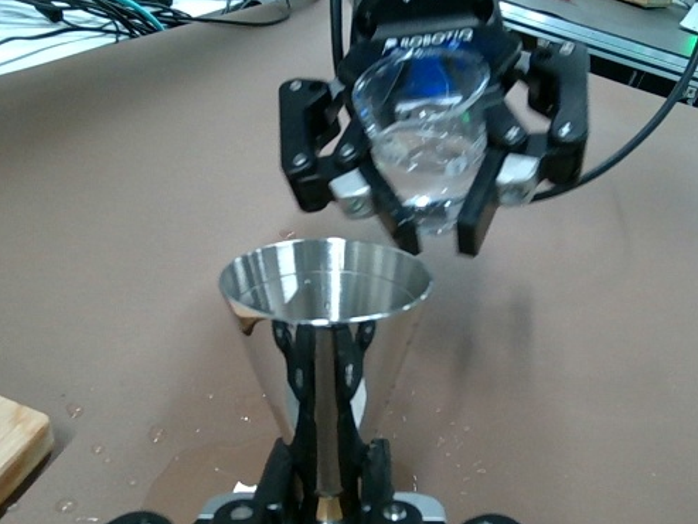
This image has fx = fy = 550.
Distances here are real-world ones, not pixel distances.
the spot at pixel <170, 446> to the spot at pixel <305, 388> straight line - 15.2 cm.
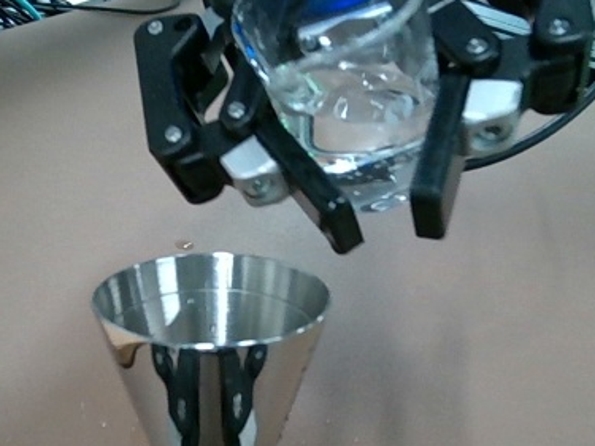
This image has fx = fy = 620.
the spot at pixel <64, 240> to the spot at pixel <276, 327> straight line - 25.8 cm.
